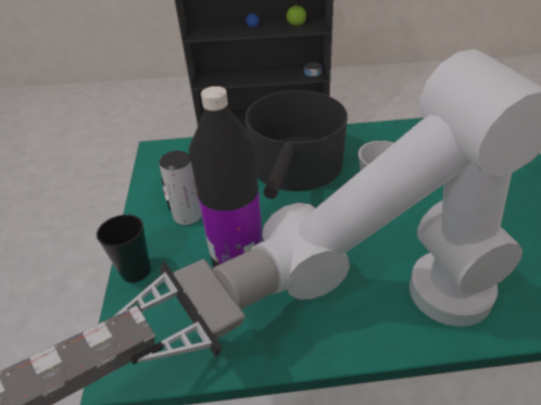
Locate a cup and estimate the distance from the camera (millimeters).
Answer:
(127, 253), 691 millimeters

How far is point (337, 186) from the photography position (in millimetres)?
904

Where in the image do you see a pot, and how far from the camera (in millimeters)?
(297, 126), 1022 millimeters

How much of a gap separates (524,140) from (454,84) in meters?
0.09

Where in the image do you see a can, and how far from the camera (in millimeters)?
[180, 187], 779 millimeters

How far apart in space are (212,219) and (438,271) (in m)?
0.33

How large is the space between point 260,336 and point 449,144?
1.228ft

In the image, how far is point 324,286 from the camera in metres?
0.63

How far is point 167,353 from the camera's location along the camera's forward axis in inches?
19.82

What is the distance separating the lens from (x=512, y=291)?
2.264 feet

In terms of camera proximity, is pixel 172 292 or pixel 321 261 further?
pixel 321 261

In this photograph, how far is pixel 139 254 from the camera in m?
0.71

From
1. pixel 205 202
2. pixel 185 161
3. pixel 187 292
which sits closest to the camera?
pixel 187 292

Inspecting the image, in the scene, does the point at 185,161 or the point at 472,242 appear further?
the point at 185,161

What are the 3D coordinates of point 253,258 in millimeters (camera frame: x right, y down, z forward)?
(-22, 72, 583)

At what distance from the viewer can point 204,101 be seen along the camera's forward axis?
1.835ft

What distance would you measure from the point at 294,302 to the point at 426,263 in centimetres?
21.3

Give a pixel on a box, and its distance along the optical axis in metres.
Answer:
(41, 380), 0.444 metres

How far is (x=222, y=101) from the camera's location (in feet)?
1.83

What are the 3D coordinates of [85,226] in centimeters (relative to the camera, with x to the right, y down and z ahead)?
(-83.6, 10.9, 209.1)

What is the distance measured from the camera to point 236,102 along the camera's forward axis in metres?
2.34
